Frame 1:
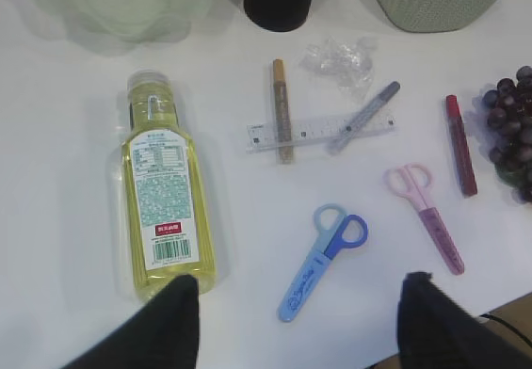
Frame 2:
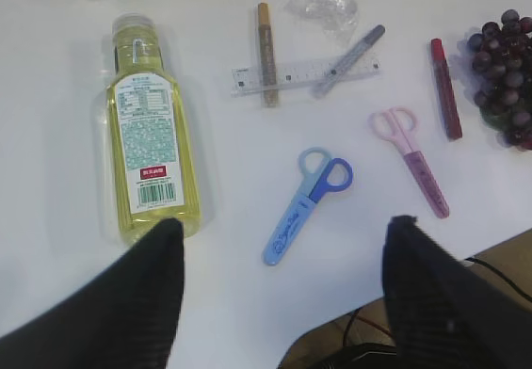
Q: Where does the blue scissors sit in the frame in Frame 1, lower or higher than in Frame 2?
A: Lower
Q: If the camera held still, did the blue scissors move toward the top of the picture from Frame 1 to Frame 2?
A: Yes
